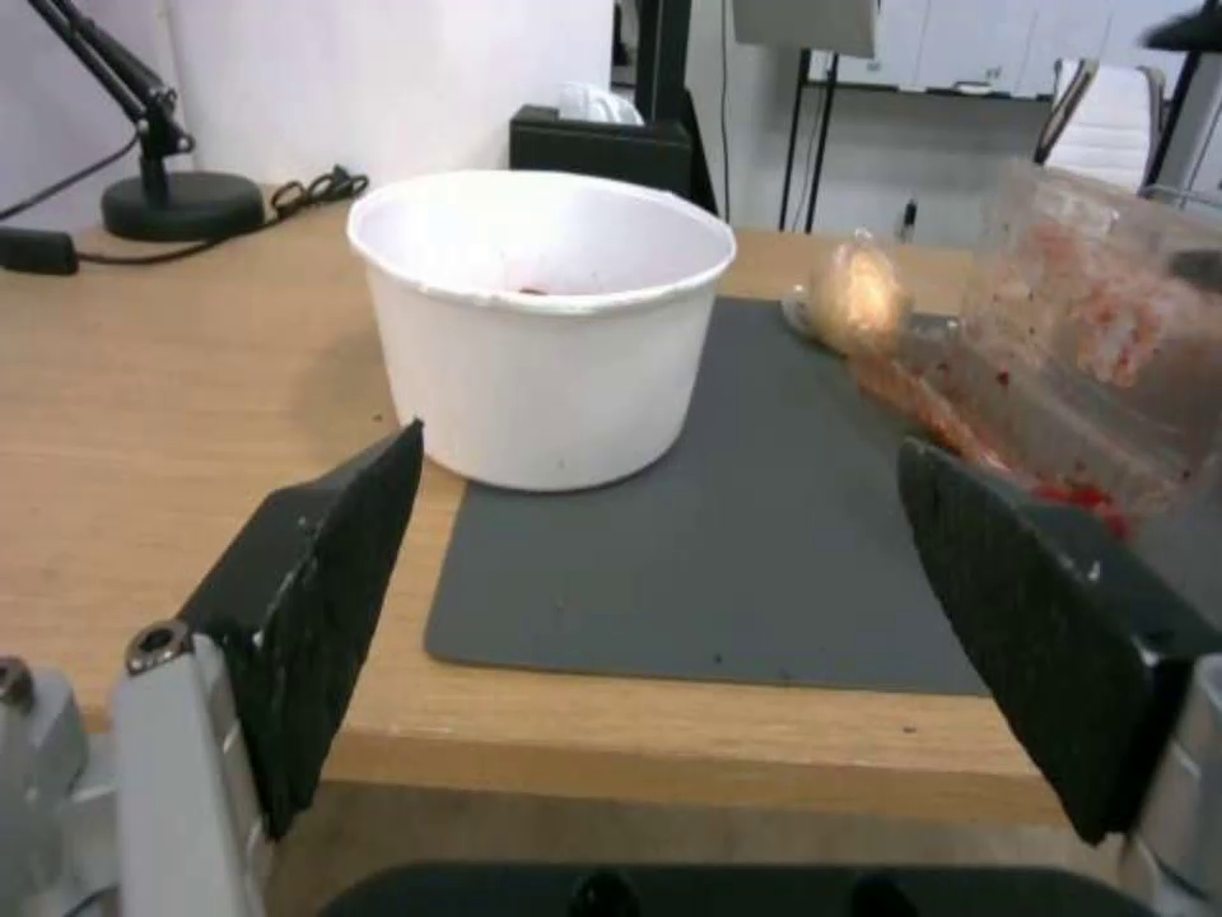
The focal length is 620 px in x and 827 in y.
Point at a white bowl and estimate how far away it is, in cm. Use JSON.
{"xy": [558, 390], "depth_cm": 31.3}
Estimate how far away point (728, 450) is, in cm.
40.3
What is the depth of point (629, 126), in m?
0.696
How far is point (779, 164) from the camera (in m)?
3.012
